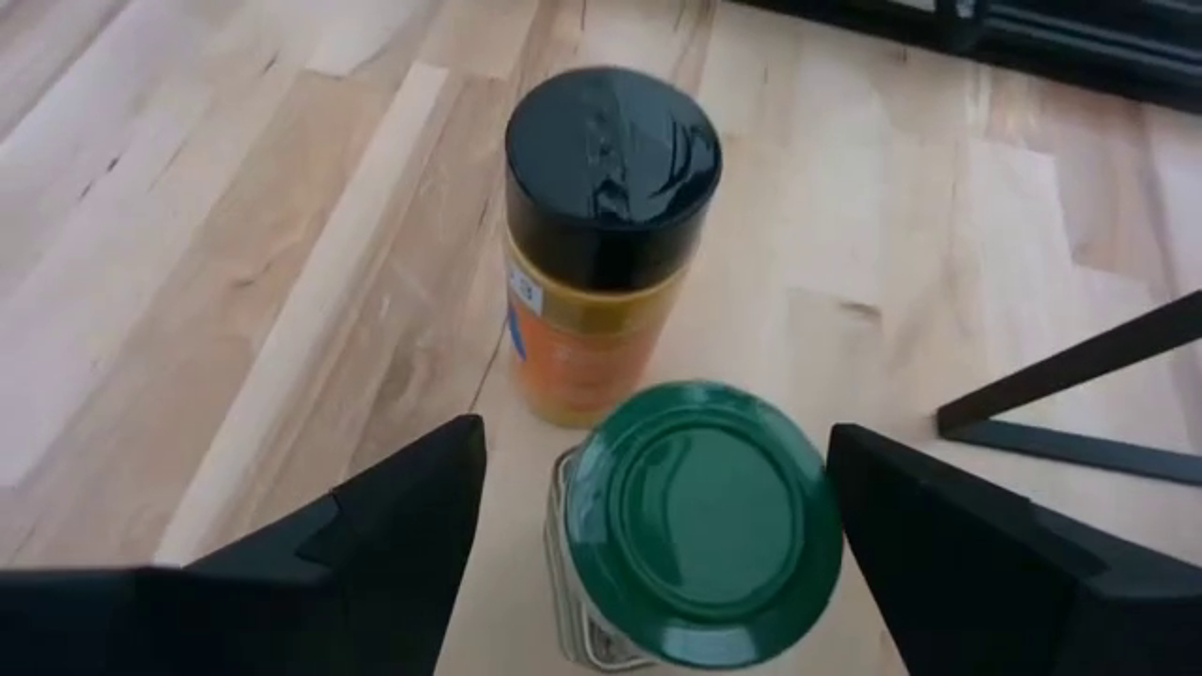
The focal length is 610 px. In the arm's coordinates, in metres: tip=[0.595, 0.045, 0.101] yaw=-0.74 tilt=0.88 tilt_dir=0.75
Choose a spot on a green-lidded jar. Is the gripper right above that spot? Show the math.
Green-lidded jar: at (695, 534)
Going straight down, the gripper lands at: (663, 446)
Gap right in the image ≈ 0.003 m
Gap up in the image ≈ -0.017 m
Image right, in the arm's axes = (cos(yaw), sin(yaw)) = (cos(-0.74), sin(-0.74)) = (0.738, -0.674)
Image up, in the arm's axes = (-sin(yaw), cos(yaw)) = (0.674, 0.738)
Move = gap right · image right + gap up · image up = 0.003 · (0.738, -0.674) + (-0.017) · (0.674, 0.738) = (-0.009, -0.015) m
Goal = tip + move = (0.595, 0.045) + (-0.009, -0.015) = (0.586, 0.030) m
Distance to move = √((-0.009)² + (-0.015)²) = 0.017 m
Lined up (within 0.02 m)? 0.017 < 0.02, so yes
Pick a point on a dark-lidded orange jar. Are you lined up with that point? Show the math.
Dark-lidded orange jar: at (611, 138)
Going straight down, the gripper lands at: (663, 446)
Gap right in the image ≈ -0.011 m
Gap up in the image ≈ 0.058 m
Image right, in the arm's axes = (cos(yaw), sin(yaw)) = (cos(-0.74), sin(-0.74)) = (0.738, -0.674)
Image up, in the arm's axes = (-sin(yaw), cos(yaw)) = (0.674, 0.738)
Move = gap right · image right + gap up · image up = -0.011 · (0.738, -0.674) + 0.058 · (0.674, 0.738) = (0.031, 0.050) m
Goal = tip + move = (0.595, 0.045) + (0.031, 0.050) = (0.626, 0.095) m
Distance to move = √(0.031² + 0.050²) = 0.059 m
Lined up (within 0.02 m)? 0.059 ≥ 0.02, so no
